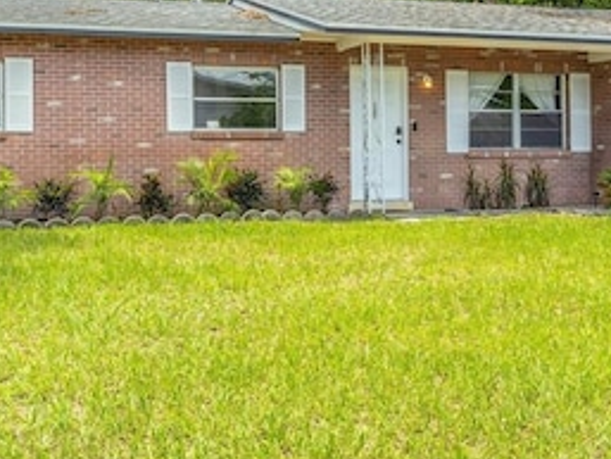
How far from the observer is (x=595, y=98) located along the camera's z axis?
46.3 feet

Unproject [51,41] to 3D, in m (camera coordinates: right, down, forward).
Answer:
(-3.23, -2.40, 11.67)

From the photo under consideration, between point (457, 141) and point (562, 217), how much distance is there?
9.02ft

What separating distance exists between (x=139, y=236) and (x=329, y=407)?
611 cm

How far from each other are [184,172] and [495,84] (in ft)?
16.2

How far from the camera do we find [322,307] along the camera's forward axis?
553 centimetres

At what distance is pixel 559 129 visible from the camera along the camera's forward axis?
46.0 feet

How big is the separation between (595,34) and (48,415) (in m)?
10.8

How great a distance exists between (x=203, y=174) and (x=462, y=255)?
506 cm

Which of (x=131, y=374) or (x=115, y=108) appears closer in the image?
(x=131, y=374)

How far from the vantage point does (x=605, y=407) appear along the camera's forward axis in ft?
11.8

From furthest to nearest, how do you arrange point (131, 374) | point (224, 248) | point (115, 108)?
point (115, 108) > point (224, 248) > point (131, 374)

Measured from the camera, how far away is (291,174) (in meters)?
12.1

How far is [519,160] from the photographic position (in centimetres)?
1376

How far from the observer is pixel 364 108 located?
13.0 m

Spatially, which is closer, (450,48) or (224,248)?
(224,248)

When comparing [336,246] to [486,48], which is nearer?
[336,246]

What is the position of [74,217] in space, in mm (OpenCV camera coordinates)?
(-2868, -162, 11566)

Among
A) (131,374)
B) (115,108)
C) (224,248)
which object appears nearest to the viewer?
(131,374)

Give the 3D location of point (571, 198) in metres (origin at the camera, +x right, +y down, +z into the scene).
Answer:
(4.09, -0.48, 14.03)

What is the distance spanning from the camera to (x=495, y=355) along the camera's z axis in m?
4.38

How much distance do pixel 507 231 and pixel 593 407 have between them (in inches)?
234

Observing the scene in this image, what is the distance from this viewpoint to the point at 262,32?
12.1 m
